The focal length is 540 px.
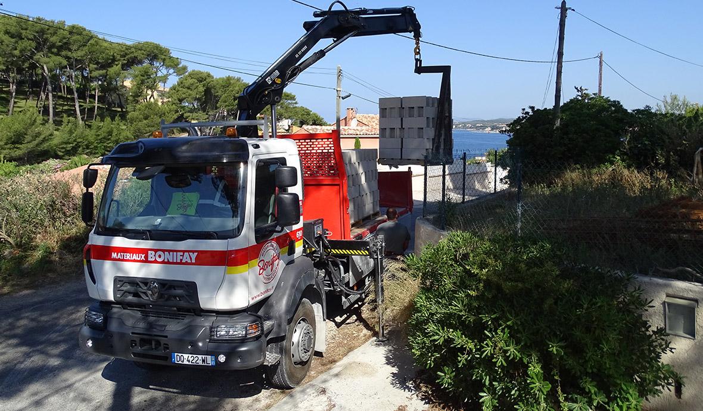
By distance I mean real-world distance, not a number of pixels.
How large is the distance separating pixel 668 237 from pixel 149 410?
17.8 feet

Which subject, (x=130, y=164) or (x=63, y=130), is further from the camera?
(x=63, y=130)

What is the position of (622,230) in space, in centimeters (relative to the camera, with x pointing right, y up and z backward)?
(290, -27, -577)

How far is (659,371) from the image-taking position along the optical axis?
411 centimetres

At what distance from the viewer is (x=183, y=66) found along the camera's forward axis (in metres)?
57.7

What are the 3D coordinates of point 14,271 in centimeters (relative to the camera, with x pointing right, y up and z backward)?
(-621, -122, -995)

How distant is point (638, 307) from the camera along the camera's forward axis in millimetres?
4324

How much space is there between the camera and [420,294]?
5.23 metres

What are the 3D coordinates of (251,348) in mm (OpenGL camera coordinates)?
(-842, -1202, -4527)

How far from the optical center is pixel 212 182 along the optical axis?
4855 millimetres

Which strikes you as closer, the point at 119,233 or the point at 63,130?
the point at 119,233

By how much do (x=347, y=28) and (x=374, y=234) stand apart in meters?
3.69

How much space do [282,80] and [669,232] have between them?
5.79 m

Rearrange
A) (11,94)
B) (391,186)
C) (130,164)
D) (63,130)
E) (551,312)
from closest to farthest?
(551,312) → (130,164) → (391,186) → (63,130) → (11,94)

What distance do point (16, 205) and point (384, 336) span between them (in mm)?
8287

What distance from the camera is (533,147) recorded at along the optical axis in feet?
53.1

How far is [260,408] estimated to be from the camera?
5.16m

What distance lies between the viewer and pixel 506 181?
16.4 metres

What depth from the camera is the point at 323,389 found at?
17.2ft

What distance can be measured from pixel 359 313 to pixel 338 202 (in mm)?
1883

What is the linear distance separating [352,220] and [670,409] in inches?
166

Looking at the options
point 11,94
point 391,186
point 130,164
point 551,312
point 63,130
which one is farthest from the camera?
point 11,94

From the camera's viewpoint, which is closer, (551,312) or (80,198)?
(551,312)
